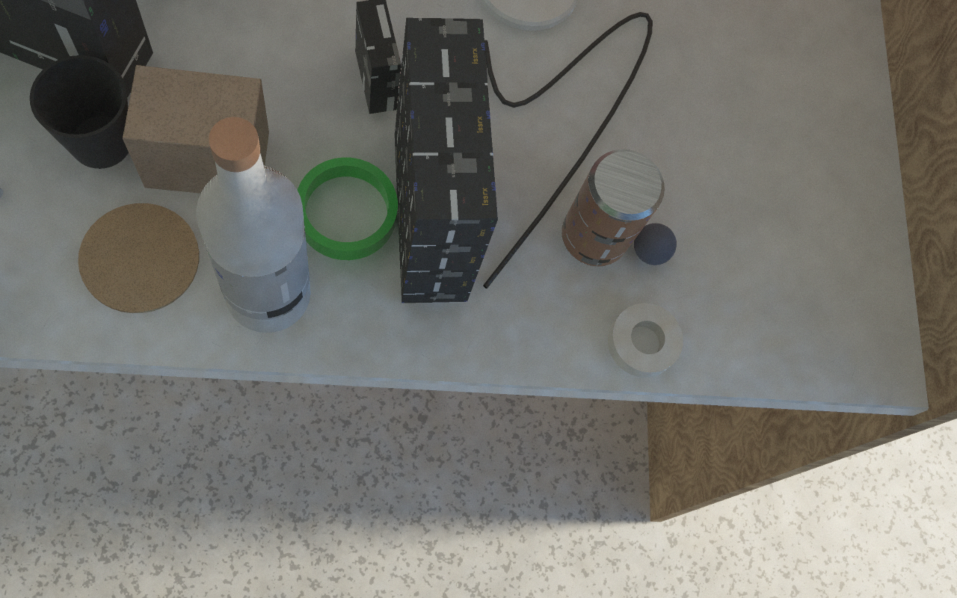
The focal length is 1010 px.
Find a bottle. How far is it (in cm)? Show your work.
Location: (253, 232)
Endpoints: (204, 241), (302, 207)
Apparent size = √((302 - 204)² + (241 - 207)²) = 104 px
Physical size ≈ 7.4 cm
Distance from the camera = focal length × physical size / apparent size = 1010 × 7.4 / 104 = 71.9 cm
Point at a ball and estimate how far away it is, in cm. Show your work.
Location: (655, 244)
Endpoints: (643, 261), (668, 228)
Apparent size = √((668 - 643)² + (261 - 228)²) = 41 px
Physical size ≈ 3.8 cm
Distance from the camera = focal length × physical size / apparent size = 1010 × 3.8 / 41 = 93.6 cm
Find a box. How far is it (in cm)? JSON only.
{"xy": [377, 55], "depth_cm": 90.4}
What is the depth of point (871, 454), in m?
1.918
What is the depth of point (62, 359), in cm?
87.0
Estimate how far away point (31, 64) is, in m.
0.950
